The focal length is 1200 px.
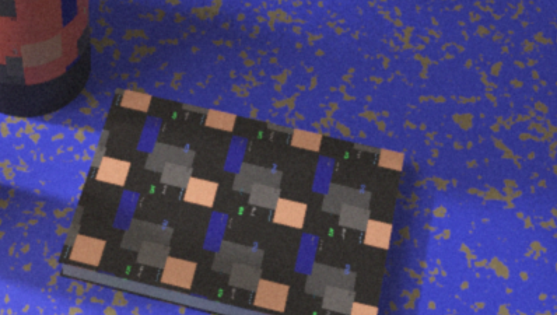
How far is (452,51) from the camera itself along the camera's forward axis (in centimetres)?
86.9

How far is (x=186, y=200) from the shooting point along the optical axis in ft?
2.499

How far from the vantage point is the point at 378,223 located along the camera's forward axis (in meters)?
0.769

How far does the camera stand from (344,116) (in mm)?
831

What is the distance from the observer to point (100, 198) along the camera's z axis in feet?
2.480

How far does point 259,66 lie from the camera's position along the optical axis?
0.845 m

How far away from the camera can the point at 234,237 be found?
0.752 meters

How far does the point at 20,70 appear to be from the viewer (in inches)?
29.73
